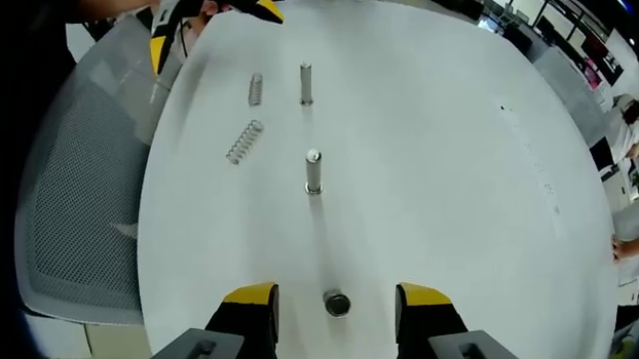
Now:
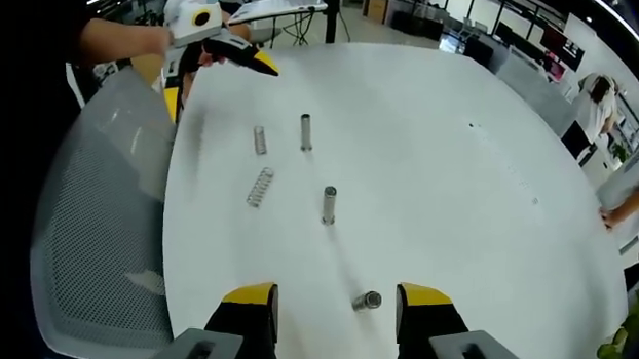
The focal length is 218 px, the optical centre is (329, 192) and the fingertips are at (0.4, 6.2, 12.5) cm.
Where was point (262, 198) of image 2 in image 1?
[245, 154]
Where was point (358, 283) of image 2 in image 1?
[341, 265]
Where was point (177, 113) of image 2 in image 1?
[161, 61]
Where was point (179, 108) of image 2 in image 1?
[169, 56]
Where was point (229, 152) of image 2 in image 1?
[222, 100]
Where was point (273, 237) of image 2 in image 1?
[249, 201]
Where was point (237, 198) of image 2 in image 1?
[218, 152]
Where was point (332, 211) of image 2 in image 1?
[318, 179]
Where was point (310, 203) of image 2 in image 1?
[298, 166]
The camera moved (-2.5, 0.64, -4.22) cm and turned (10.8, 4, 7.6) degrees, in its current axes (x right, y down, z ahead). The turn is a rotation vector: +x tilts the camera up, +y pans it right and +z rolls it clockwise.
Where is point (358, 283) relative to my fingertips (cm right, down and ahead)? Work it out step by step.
Same point in image 1: (341, 265)
Lens distortion: too large to triangulate
Depth by eye ≈ 20.6 cm
Right of the camera ≈ 2.9 cm
Down from the camera ≈ 9.3 cm
Offset = (right, down, depth) − fingertips = (2.9, 9.3, 20.6) − (0.4, 6.2, 12.5) = (2.5, 3.1, 8.1) cm
Between the fingers? no
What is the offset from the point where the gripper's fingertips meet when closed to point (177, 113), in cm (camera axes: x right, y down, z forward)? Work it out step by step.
Same point in image 1: (161, 61)
Lens distortion: too large to triangulate
Depth by eye ≈ 20.1 cm
Right of the camera ≈ -18.2 cm
Down from the camera ≈ -9.4 cm
Offset = (right, down, depth) − fingertips = (-18.2, -9.4, 20.1) − (0.4, 6.2, 12.5) = (-18.6, -15.6, 7.6) cm
Between the fingers? no
